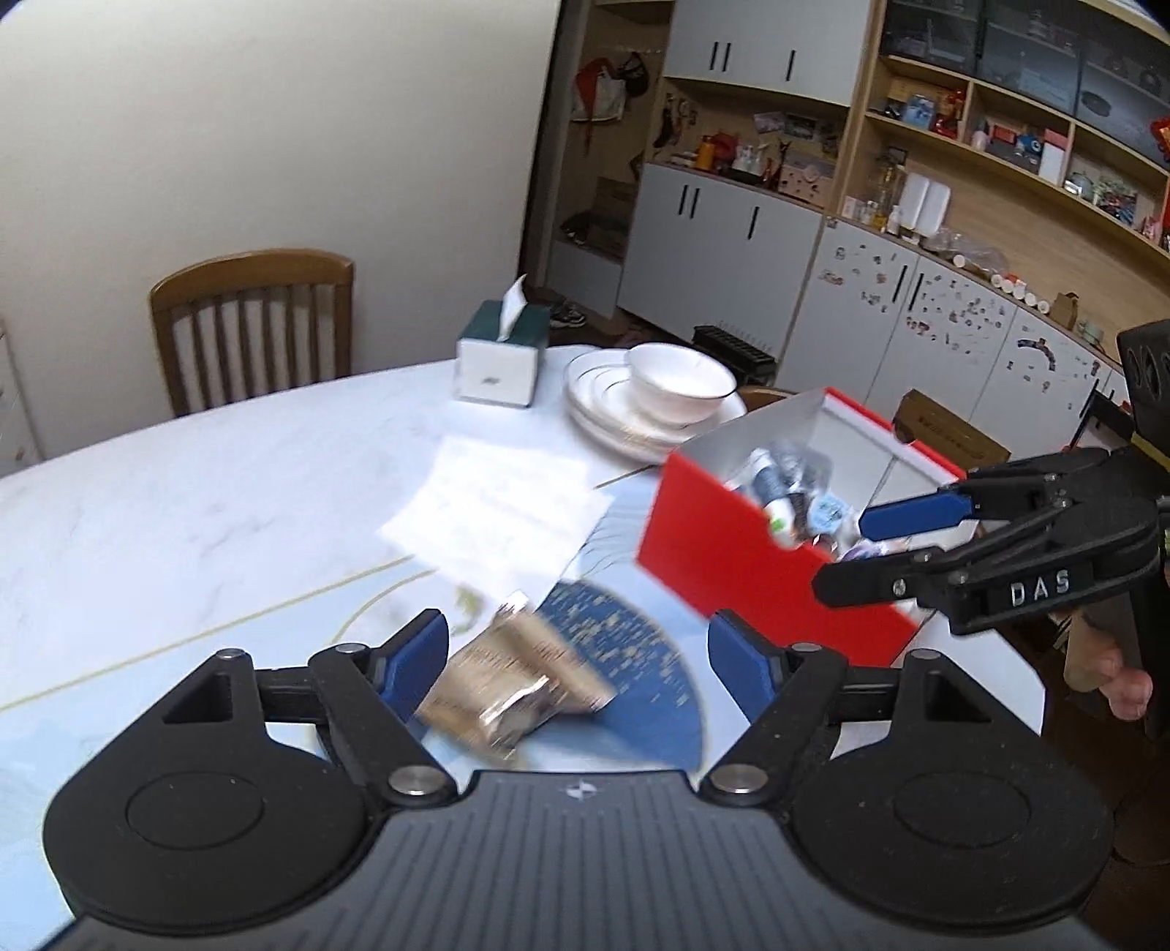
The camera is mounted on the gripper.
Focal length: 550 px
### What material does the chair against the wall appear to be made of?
Wood

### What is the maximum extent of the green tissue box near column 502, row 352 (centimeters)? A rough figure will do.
Approx. 14 centimeters.

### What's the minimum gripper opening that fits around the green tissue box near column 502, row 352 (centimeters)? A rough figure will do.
Approx. 9 centimeters.

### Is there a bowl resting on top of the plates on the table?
Yes, there is.

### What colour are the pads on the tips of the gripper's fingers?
Blue

